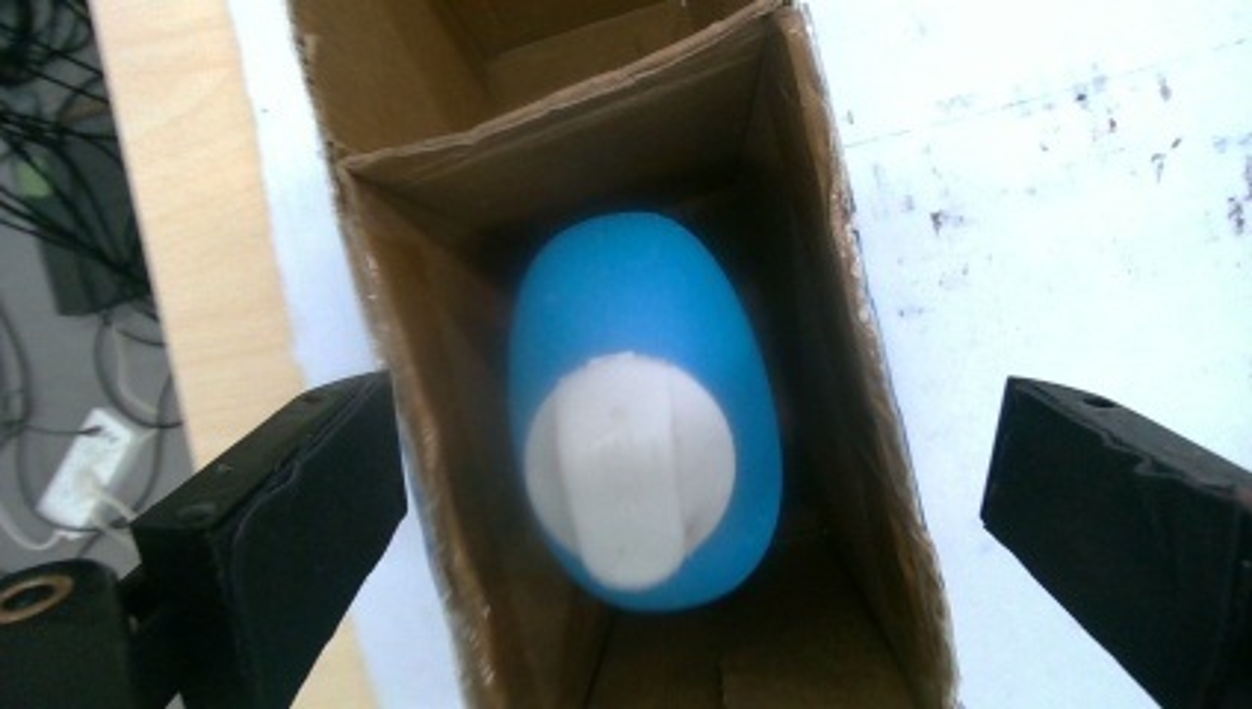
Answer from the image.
### Roughly how far is the box located at column 524, row 116 from the white cap located at column 627, row 438 in the actual scene?
Options: 4 cm | 13 cm | 8 cm
8 cm

### Ignore everything else; how wide is the white cap located at column 627, row 438?
Options: 3 cm | 2 cm | 5 cm
3 cm

